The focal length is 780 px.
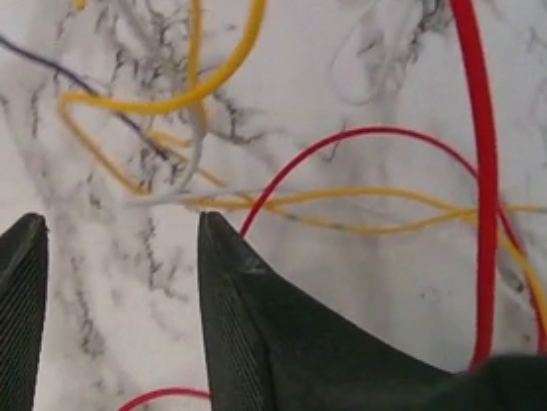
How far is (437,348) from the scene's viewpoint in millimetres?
234

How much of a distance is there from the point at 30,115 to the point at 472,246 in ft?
0.478

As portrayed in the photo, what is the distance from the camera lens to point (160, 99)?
0.257 meters

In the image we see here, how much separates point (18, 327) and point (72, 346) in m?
0.122

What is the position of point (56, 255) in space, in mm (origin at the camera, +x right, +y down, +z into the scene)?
(-67, 16, 235)

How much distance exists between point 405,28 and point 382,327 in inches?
4.07

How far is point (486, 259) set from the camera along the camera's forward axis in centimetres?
24.5

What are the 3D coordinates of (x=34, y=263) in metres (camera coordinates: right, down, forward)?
(-0.039, 0.010, 0.124)

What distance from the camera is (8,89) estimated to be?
0.254 m

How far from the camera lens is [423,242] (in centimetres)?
24.5

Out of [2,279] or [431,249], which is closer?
[2,279]

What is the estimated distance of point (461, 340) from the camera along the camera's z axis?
0.235 metres

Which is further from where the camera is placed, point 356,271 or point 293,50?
point 293,50

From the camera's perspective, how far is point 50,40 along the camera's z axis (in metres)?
0.262

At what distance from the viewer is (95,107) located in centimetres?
25.4

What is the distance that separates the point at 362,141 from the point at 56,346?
11.5cm

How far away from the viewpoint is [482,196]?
0.252 meters

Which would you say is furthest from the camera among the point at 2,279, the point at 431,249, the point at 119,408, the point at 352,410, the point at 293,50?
the point at 293,50

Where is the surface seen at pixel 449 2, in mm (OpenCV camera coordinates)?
(60, -70, 277)

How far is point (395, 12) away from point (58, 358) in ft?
0.529

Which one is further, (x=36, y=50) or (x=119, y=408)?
(x=36, y=50)

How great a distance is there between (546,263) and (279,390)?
0.186 m

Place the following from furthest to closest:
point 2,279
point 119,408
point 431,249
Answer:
point 431,249, point 119,408, point 2,279
